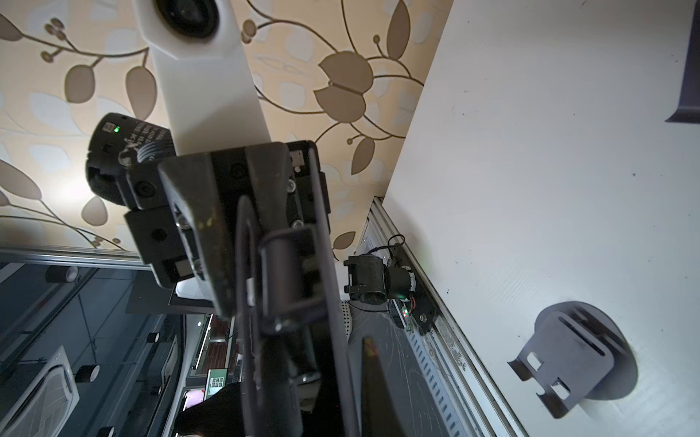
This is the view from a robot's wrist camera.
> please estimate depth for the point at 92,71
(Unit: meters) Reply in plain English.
The estimated depth of the point at 92,71 from the camera is 0.503 meters.
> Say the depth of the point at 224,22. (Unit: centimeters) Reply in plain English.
The point at 224,22 has a depth from the camera of 12.4 centimeters.
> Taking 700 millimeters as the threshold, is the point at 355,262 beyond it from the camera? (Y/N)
N
